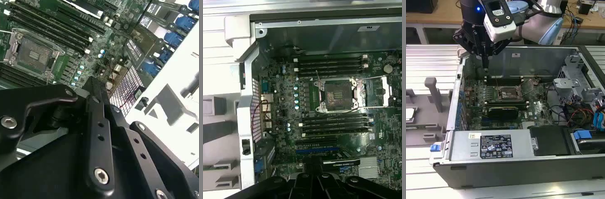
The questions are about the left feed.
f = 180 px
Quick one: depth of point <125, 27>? approx. 31.6 cm
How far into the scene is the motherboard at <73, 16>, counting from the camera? approx. 30.1 cm
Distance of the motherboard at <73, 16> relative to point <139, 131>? approx. 25.8 cm
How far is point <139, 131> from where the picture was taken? approx. 11.2 cm
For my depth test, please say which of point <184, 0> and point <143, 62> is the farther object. point <184, 0>
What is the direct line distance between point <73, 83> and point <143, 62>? approx. 16.8 cm
